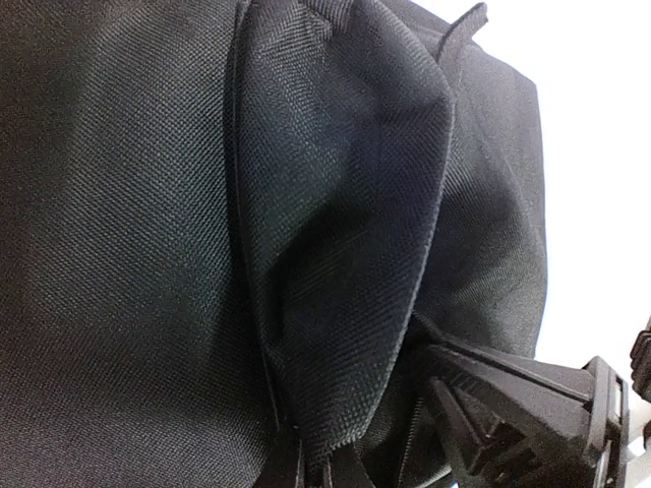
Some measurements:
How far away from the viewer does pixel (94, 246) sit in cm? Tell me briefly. 9.4 cm, roughly.
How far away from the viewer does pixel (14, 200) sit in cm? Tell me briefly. 8.2 cm, roughly.
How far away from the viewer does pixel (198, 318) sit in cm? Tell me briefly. 10.9 cm, roughly.
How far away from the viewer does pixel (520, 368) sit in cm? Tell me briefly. 11.1 cm, roughly.
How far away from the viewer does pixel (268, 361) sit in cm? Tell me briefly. 11.7 cm, roughly.
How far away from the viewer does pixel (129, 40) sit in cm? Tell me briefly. 9.7 cm, roughly.
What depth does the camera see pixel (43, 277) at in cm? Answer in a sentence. It's about 8.5 cm away.
